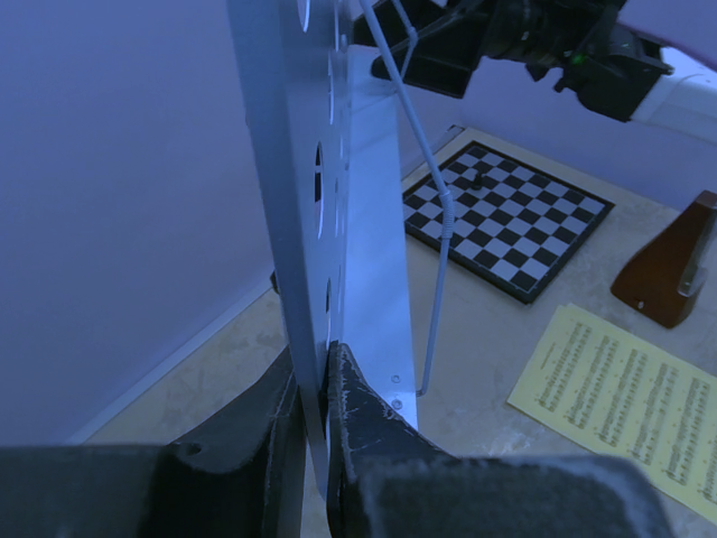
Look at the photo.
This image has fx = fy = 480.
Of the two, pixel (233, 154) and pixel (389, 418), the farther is pixel (233, 154).
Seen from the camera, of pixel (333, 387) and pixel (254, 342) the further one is pixel (254, 342).
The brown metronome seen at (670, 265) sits 70.3cm from the camera.
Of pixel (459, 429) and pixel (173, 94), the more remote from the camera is pixel (459, 429).
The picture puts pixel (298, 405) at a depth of 11.4cm.
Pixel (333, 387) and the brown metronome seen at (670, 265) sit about 75.3cm from each other.
